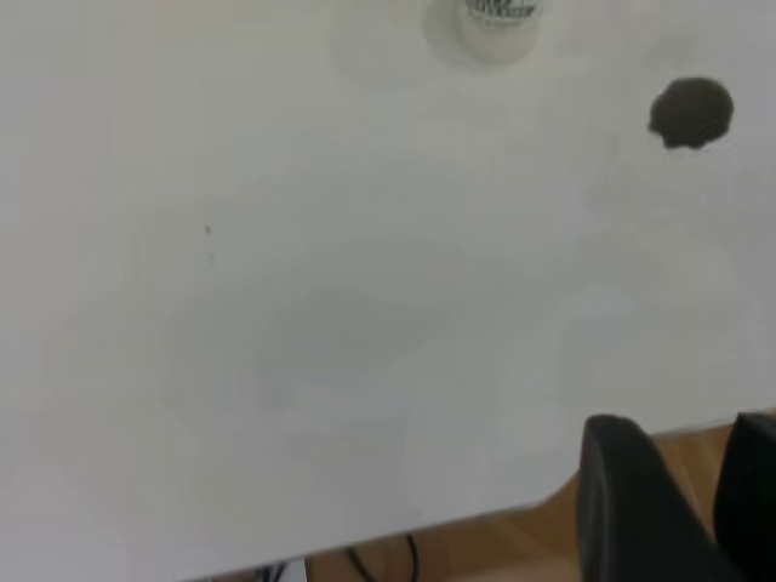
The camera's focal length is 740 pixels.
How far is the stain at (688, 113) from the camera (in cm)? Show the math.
True span: about 6.0 cm
Endpoints: (650, 113), (732, 113)
Span in pixels = 732 - 650 = 82 px
Depth = focal length * true span / span in pixels = 740 * 6.0 / 82 = 54.1 cm
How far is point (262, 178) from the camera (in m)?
0.55
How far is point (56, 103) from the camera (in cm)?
58.5
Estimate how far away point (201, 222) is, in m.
0.54
